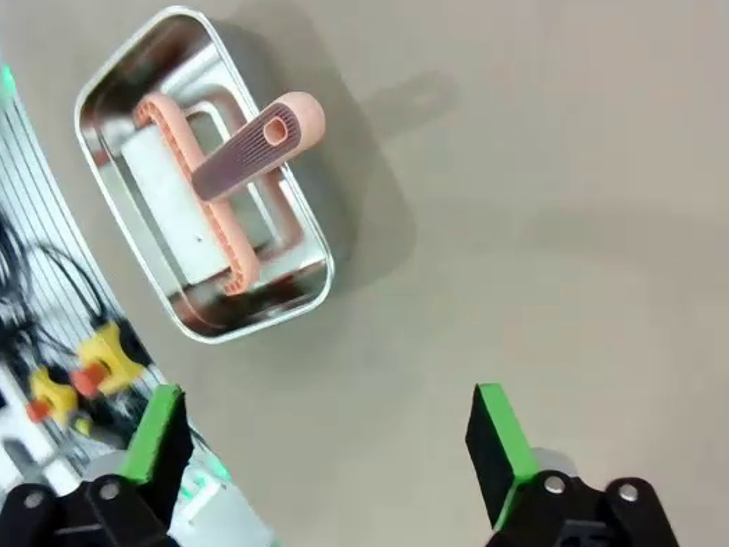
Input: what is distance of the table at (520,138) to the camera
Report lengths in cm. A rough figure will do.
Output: It's about 25 cm away.
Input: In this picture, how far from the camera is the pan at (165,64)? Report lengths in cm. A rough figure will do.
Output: Roughly 29 cm.
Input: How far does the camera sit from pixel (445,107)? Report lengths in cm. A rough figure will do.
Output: It's 26 cm away.
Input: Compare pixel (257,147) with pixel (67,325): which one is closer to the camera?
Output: Going with pixel (257,147).
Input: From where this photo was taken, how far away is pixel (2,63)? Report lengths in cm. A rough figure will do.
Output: Looks like 52 cm.
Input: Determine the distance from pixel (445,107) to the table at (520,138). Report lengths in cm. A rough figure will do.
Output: roughly 4 cm
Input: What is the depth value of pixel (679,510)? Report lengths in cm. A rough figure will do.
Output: Somewhere near 30 cm.
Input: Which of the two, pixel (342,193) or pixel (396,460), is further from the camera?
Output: Pixel (396,460) sits farther back.
